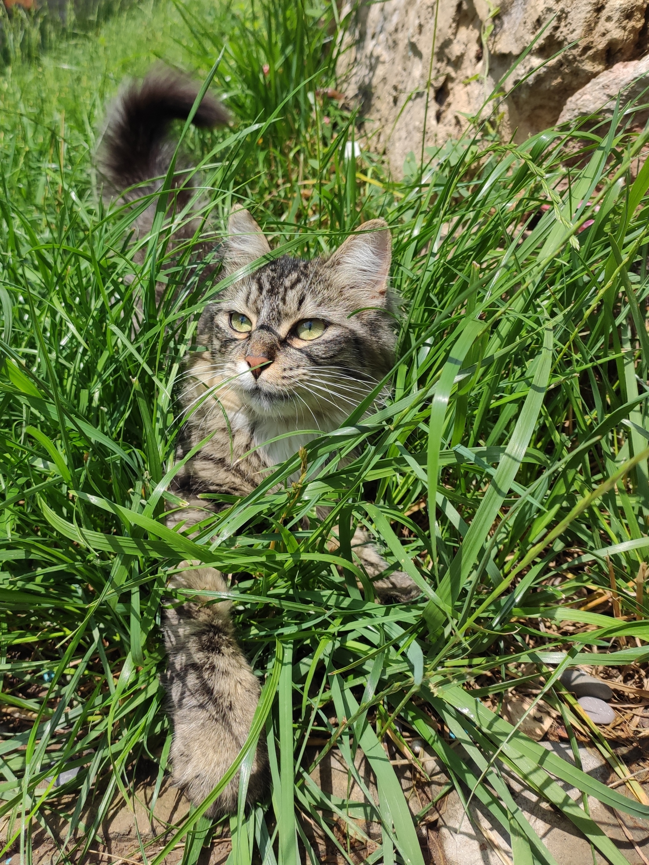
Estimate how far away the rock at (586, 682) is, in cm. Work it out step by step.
Edge pixels: (562, 673), (609, 699)
Actual size ≈ 2.4 cm
Apparent size = sqrt((609 - 562)^2 + (699 - 673)^2) = 54 px
Focal length ≈ 640 px
Distance from the camera = focal length * actual size / apparent size = 640 * 2.4 / 54 = 28.4 cm
